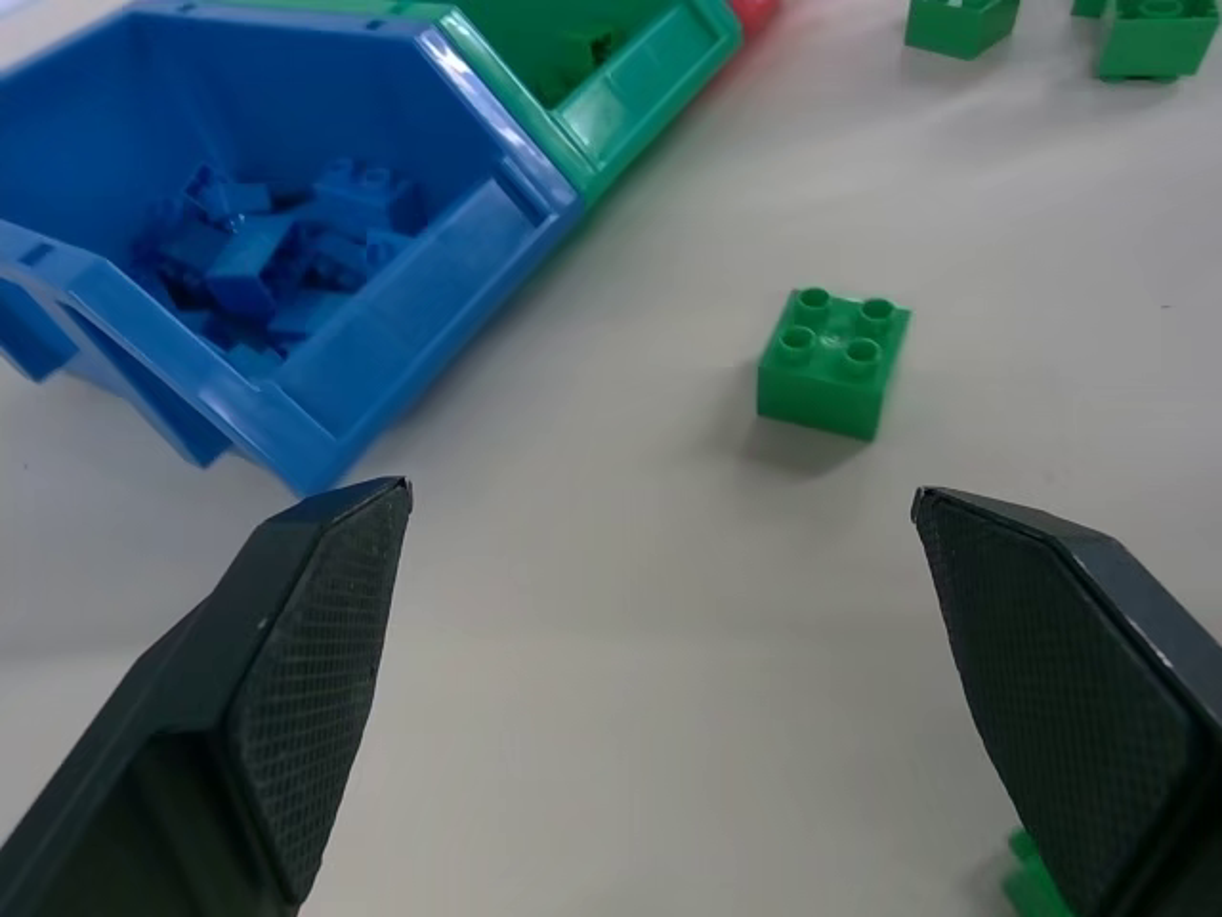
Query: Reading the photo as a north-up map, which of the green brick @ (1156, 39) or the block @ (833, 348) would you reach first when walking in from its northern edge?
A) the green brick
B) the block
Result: A
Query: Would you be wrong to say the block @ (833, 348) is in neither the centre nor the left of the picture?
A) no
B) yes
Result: A
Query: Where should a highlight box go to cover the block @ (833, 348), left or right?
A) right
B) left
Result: A
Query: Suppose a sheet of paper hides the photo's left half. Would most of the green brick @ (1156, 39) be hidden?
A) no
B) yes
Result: A
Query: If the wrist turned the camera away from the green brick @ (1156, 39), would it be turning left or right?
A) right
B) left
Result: B
